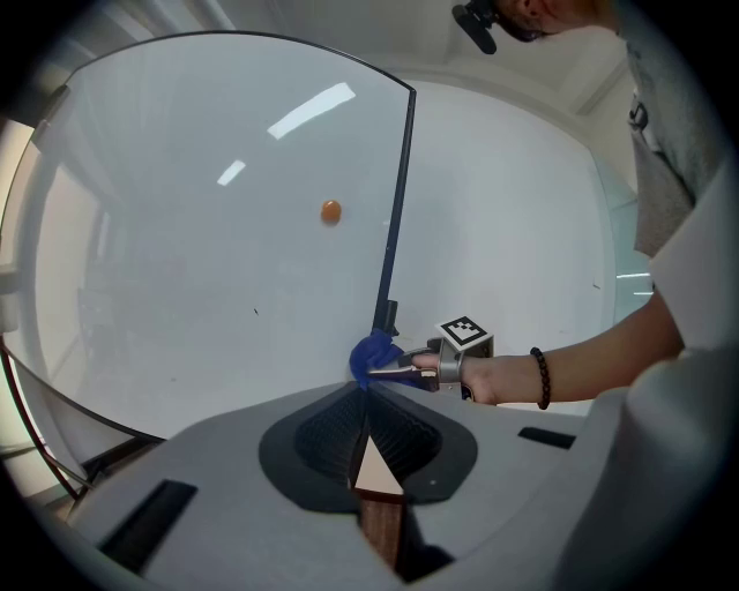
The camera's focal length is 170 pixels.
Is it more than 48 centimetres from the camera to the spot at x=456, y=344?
No.
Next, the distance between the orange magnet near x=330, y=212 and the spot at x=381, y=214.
9.5 centimetres.
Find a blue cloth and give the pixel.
x=373, y=356
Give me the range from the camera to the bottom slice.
I don't see the bottom slice anywhere in the frame.
